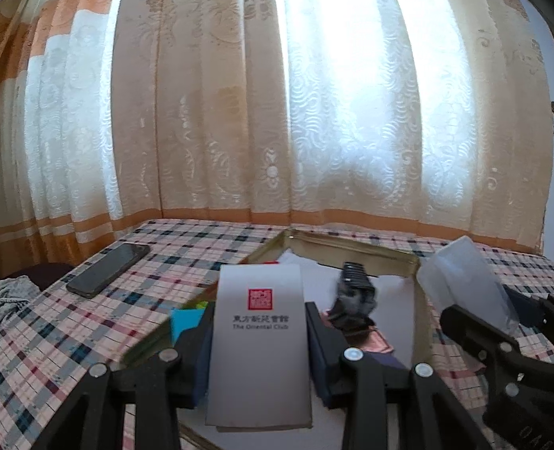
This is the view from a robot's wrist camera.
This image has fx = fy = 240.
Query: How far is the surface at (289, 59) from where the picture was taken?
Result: approx. 37.0 centimetres
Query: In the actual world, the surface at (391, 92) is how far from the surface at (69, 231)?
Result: approx. 95.3 centimetres
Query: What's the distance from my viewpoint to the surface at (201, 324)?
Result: approx. 9.1 centimetres
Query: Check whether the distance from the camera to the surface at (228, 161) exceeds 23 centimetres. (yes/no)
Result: yes
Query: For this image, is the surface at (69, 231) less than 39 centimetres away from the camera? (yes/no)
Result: no
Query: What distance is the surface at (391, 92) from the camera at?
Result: approx. 36.8 centimetres
